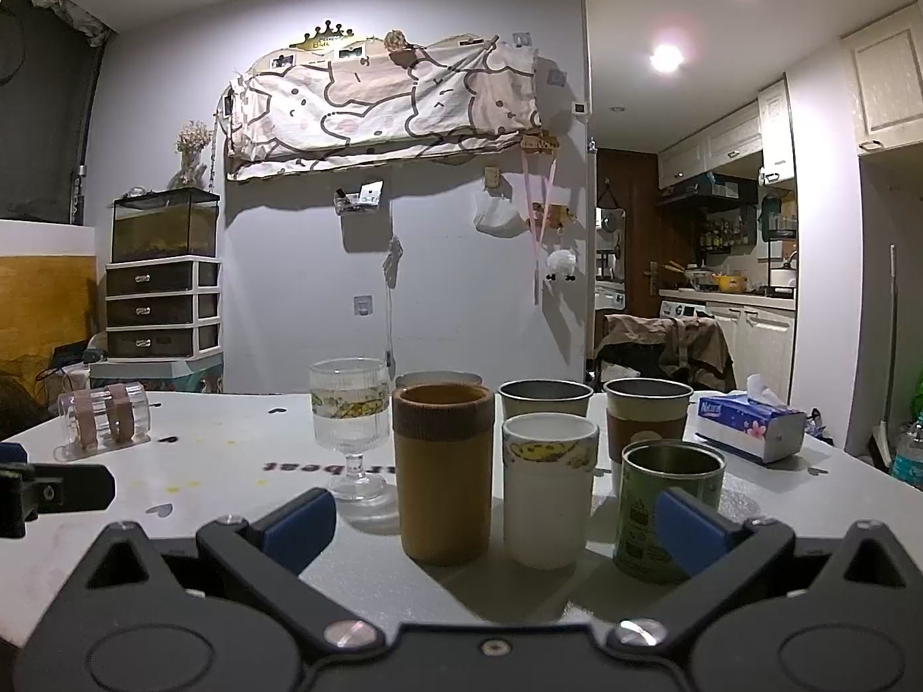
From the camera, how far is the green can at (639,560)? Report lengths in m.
roughly 0.307 meters

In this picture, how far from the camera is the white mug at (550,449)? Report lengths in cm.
roughly 29.6 centimeters

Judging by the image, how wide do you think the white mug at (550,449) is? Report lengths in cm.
roughly 5.7 centimeters

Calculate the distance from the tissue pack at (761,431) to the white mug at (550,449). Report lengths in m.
roughly 0.328 meters

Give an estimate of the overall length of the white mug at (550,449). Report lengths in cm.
roughly 11.0 centimeters

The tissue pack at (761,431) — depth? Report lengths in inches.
roughly 19.5 inches

